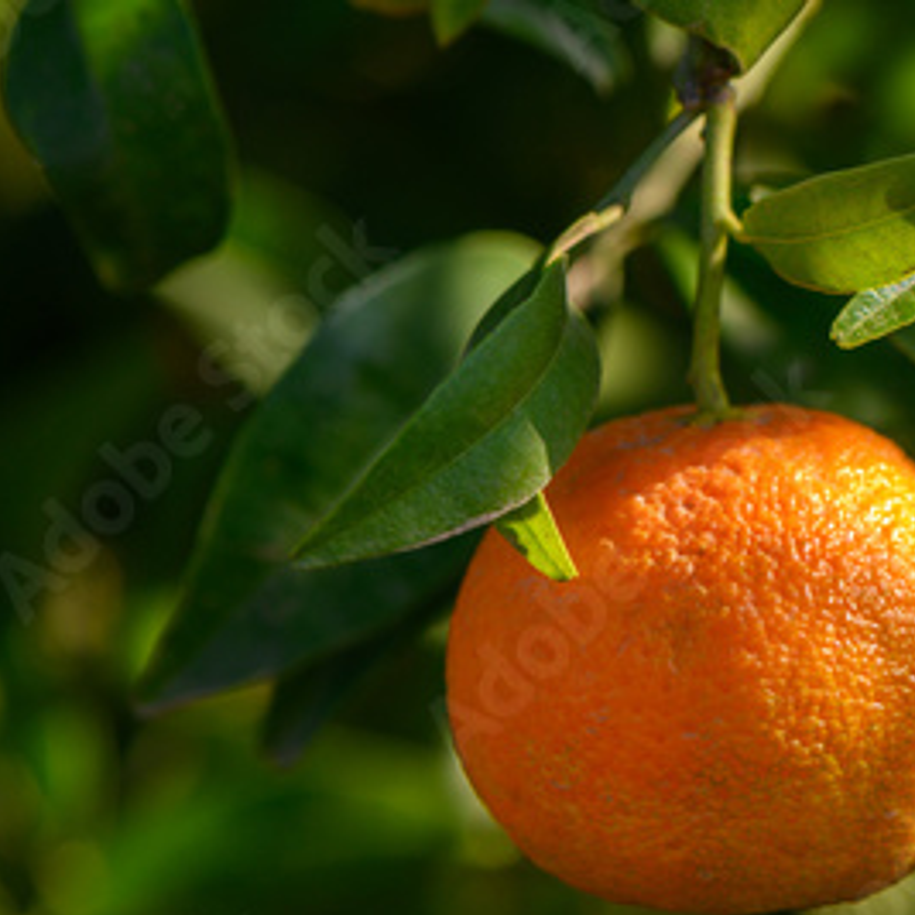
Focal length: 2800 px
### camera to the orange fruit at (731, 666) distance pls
304 millimeters, roughly.

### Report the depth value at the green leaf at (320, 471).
Estimated at 358 millimeters.

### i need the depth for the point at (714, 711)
It's 304 millimeters away.

